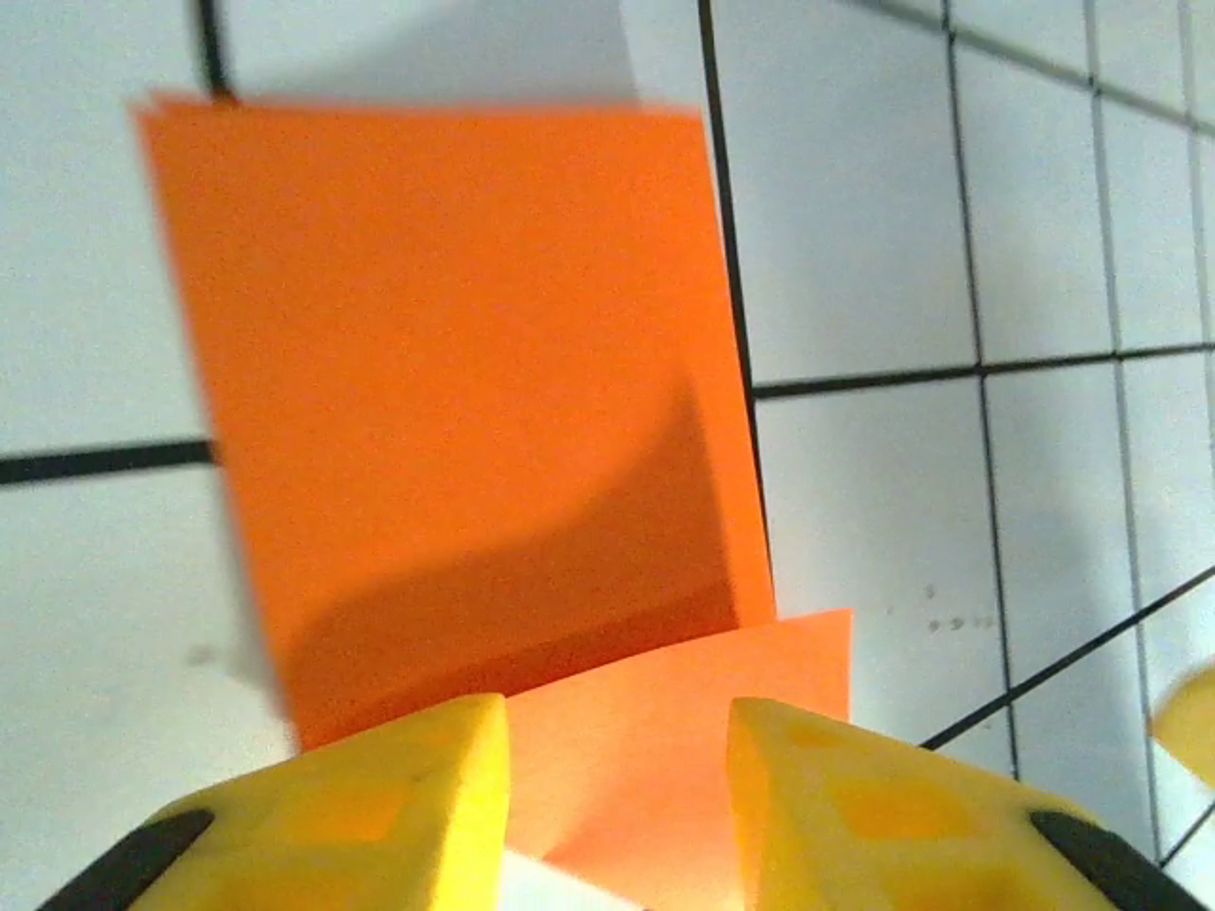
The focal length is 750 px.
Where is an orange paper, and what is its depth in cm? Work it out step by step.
Location: (462, 327)
Opposite edges: (416, 110), (555, 678)
Span in the image = sqrt((555 - 416)^2 + (678 - 110)^2) = 585 px
Real span: about 10.0 cm
Distance from the camera = focal length * real span / span in the image = 750 * 10.0 / 585 = 12.8 cm
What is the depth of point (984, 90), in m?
0.23
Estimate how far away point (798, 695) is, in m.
0.16
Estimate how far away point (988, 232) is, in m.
0.23
